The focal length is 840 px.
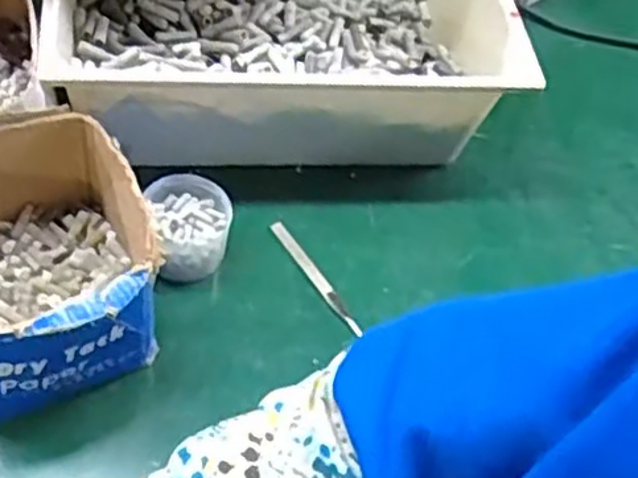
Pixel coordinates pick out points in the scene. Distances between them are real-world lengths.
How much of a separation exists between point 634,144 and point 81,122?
0.47 m

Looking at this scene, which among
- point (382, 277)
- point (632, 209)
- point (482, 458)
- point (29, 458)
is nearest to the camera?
point (482, 458)

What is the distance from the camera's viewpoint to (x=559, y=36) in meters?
0.83

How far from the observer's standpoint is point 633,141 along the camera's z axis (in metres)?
0.75

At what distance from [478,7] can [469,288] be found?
0.23 metres

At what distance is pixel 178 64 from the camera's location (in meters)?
0.63

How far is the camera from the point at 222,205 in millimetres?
612

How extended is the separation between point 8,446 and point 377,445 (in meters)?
0.33

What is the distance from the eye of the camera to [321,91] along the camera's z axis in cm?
59.5

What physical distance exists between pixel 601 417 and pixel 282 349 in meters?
0.37

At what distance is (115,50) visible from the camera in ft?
2.13

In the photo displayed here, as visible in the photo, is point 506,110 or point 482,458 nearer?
point 482,458

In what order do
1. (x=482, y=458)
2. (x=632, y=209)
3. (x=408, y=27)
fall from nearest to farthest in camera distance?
1. (x=482, y=458)
2. (x=632, y=209)
3. (x=408, y=27)

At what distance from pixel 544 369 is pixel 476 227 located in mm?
428

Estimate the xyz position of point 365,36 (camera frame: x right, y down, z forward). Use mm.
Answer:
(39, -171, 717)

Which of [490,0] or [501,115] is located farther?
[501,115]

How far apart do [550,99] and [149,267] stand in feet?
1.43

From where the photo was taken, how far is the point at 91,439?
546mm

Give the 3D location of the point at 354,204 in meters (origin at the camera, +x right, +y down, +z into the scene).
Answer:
(0.028, -0.028, 0.680)

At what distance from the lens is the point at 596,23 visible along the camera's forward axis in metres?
0.84

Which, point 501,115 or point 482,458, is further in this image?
point 501,115

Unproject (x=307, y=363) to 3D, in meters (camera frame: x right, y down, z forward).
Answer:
(-0.008, 0.087, 0.589)

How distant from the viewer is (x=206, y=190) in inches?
24.16
